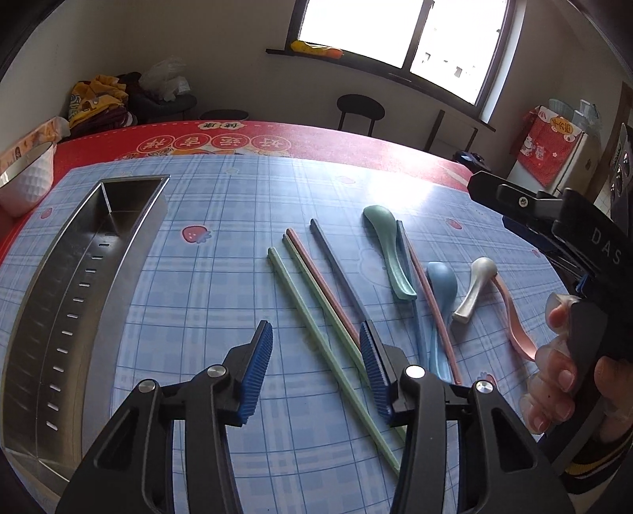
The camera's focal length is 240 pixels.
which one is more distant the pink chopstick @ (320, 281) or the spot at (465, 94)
The spot at (465, 94).
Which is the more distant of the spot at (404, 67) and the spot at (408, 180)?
The spot at (404, 67).
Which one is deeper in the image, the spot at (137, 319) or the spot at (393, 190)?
The spot at (393, 190).
